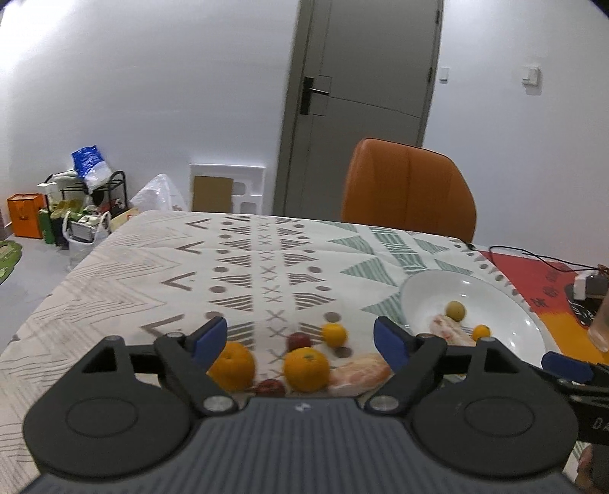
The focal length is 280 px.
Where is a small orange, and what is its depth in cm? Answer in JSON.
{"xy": [335, 335], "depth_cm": 26.5}
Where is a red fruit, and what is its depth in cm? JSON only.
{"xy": [297, 340], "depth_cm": 25.0}
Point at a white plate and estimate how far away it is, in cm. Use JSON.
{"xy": [428, 292], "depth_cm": 33.1}
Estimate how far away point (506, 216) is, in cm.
95.5
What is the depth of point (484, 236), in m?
1.095
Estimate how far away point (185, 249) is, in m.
0.386
